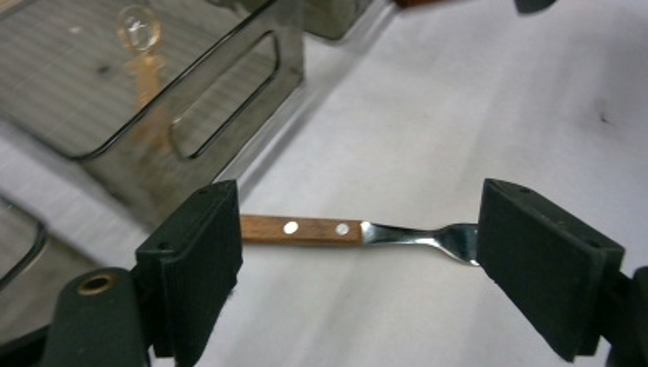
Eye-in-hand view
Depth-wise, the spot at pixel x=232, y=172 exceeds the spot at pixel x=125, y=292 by 158 mm.
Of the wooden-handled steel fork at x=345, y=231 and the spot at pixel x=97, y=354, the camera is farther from the wooden-handled steel fork at x=345, y=231.
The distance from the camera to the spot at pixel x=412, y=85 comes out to 260 mm.
